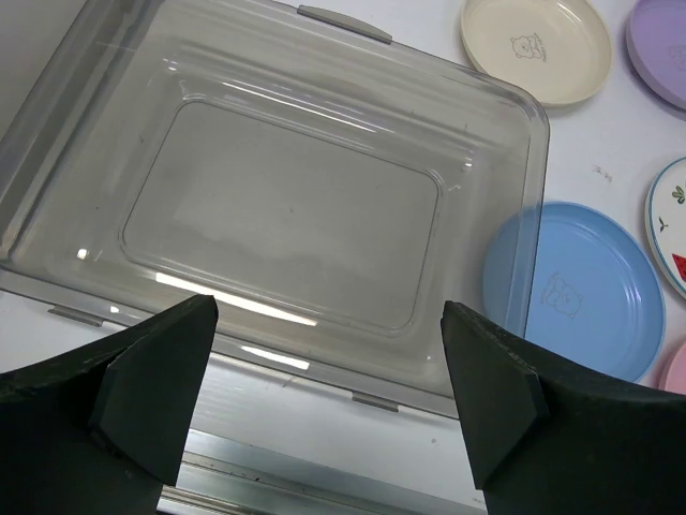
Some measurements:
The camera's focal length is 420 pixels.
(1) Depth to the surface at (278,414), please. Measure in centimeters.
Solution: 37.0 cm.
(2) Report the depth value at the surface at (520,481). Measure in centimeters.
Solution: 8.4 cm.
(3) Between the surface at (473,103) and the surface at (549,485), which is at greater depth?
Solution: The surface at (473,103).
